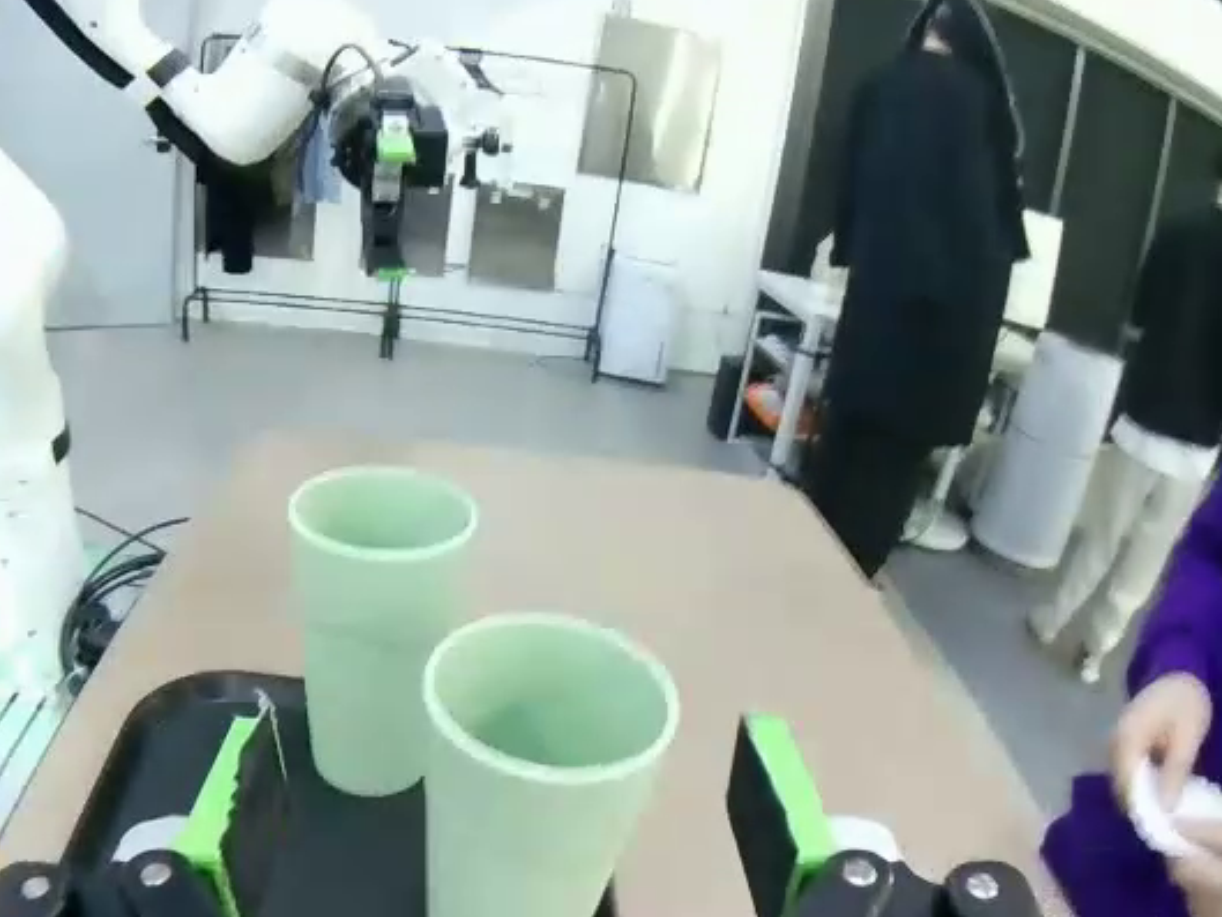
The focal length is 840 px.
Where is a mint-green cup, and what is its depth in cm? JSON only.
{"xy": [359, 613], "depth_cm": 36.1}
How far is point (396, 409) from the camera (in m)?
3.23
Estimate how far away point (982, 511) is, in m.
2.81
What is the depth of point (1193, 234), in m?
1.64
